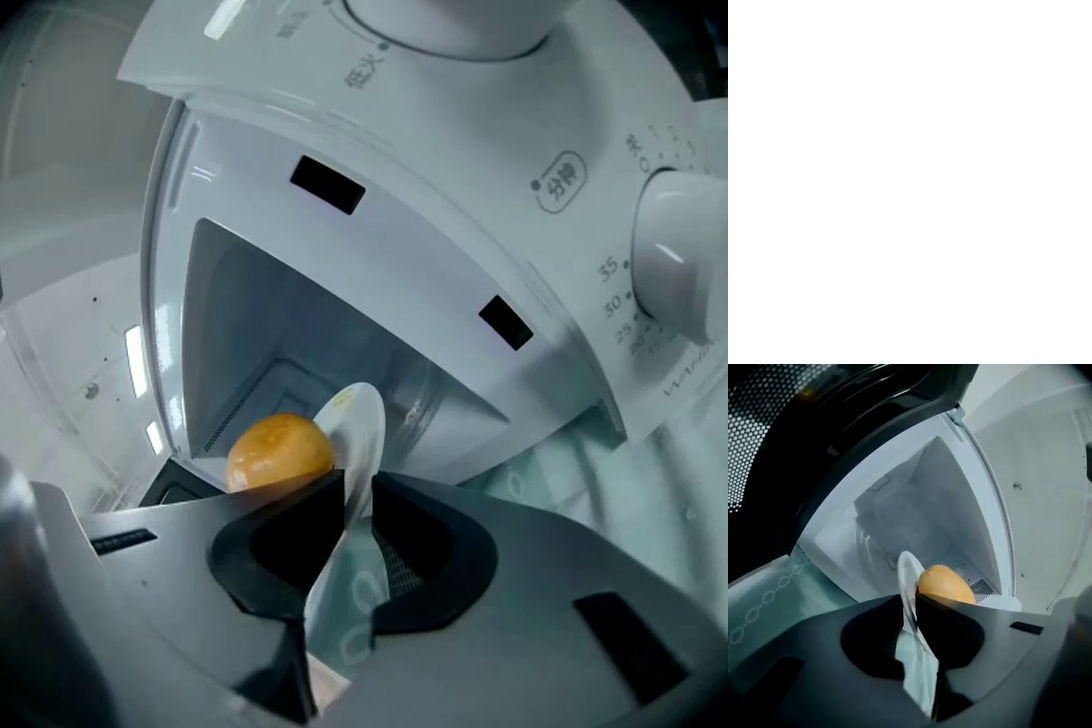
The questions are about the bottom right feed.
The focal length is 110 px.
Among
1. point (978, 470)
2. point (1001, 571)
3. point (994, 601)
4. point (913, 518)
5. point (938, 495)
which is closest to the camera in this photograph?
point (978, 470)

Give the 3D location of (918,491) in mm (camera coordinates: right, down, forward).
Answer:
(27, -179, 332)

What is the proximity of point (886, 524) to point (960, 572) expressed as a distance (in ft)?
0.94

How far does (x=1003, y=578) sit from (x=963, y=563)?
0.16m

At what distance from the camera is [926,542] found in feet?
1.35

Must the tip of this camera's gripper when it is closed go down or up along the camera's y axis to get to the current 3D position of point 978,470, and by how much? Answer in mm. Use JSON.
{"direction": "up", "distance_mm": 132}

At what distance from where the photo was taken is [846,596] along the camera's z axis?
15.6cm

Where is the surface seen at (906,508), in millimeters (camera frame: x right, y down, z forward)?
(-11, -128, 356)

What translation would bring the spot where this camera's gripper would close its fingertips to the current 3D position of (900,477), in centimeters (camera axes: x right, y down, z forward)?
(-3.3, -24.3, 16.2)

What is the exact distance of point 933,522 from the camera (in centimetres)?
37.7

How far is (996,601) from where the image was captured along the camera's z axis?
18.3 centimetres

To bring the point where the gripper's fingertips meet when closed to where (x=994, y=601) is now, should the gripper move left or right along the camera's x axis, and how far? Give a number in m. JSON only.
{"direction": "right", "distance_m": 0.178}

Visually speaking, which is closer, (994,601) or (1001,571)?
(1001,571)

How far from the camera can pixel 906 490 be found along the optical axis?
330 mm

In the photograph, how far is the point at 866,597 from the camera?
0.527 ft

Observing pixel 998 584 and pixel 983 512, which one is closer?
pixel 983 512

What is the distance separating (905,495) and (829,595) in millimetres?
336

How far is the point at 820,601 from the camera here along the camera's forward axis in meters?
0.12

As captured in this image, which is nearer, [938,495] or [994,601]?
[994,601]

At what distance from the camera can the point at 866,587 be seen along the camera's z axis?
0.17 m

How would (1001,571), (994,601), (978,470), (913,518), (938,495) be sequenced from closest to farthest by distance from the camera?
(978,470), (1001,571), (994,601), (938,495), (913,518)

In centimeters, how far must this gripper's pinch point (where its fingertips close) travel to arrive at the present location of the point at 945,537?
32.9

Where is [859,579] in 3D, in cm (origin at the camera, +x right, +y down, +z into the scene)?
(-8.0, 5.5, 16.0)

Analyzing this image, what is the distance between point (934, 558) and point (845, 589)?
341 millimetres

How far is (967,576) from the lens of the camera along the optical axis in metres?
0.27

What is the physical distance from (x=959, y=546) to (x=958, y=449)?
32.2 centimetres

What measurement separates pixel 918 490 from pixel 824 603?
37.2 cm
